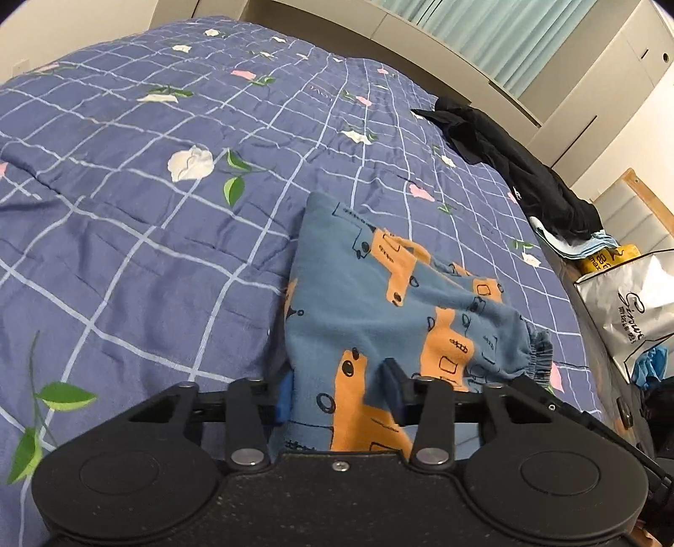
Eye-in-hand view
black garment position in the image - (518,168)
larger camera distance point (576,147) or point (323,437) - Point (576,147).
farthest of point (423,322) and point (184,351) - Point (423,322).
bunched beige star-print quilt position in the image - No bunched beige star-print quilt visible.
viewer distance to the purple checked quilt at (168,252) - 18 cm.
